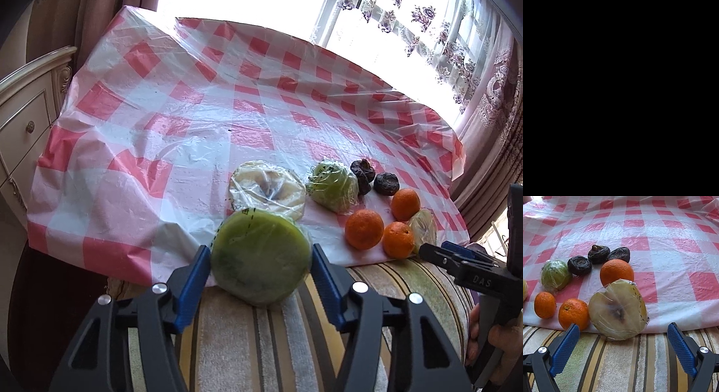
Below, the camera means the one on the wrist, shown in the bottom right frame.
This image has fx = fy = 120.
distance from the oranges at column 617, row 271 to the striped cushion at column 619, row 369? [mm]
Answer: 104 mm
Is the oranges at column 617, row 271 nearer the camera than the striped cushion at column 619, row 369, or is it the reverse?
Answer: The striped cushion
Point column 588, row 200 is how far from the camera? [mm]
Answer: 427 mm
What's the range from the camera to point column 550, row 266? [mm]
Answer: 174 mm
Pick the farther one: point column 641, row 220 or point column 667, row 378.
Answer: Point column 641, row 220
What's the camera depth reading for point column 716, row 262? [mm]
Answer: 184 mm
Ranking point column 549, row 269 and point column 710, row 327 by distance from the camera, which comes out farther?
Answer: Point column 549, row 269
